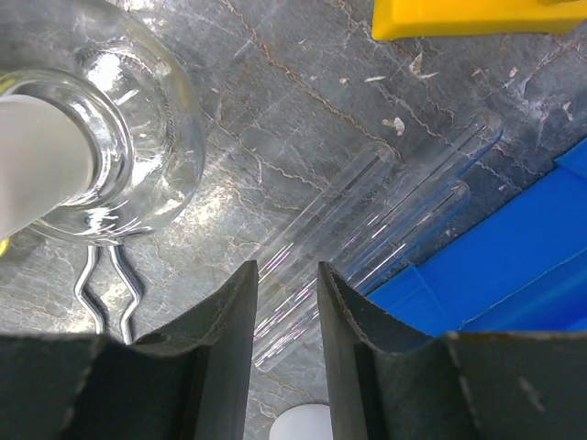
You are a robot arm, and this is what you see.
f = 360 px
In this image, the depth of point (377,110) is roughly 15.5 centimetres.
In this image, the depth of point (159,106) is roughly 12.2 centimetres.
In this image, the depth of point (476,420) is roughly 3.0 centimetres.
